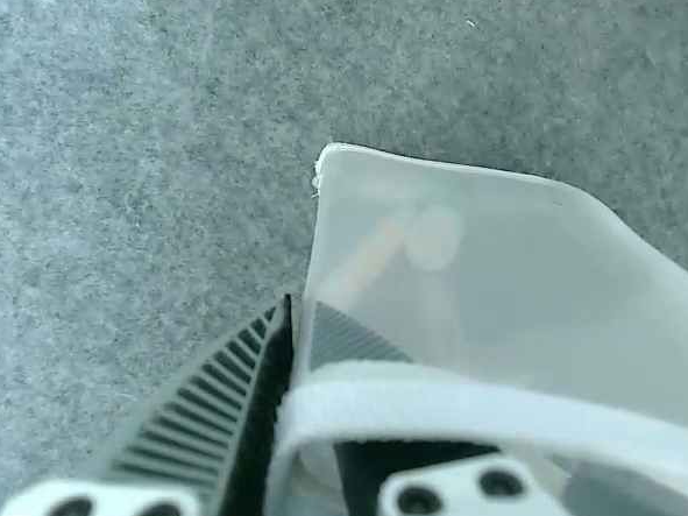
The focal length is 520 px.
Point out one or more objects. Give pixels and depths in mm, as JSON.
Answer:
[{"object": "translucent pouch", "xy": [499, 278], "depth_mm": 277}]

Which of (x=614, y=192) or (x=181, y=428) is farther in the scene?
(x=614, y=192)

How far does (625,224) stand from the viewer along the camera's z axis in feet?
0.976

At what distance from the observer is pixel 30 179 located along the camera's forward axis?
24.2cm

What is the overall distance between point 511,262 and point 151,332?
0.187 m

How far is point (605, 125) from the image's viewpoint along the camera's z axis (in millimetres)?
290

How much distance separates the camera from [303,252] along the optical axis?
0.267 meters

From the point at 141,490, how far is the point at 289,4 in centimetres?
23.6

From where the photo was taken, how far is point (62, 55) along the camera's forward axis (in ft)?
0.783

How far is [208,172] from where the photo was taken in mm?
255

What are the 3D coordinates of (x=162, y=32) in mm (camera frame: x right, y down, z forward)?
(-84, -104, 245)

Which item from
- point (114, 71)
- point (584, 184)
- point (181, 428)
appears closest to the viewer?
point (181, 428)

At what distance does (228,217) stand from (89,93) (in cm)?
8.3

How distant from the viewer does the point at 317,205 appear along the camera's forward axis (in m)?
0.265

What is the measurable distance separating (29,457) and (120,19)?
8.31 inches

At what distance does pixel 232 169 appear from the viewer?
0.842 ft

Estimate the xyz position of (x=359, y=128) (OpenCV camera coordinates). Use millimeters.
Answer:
(8, -65, 265)

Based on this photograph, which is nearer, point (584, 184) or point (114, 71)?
point (114, 71)
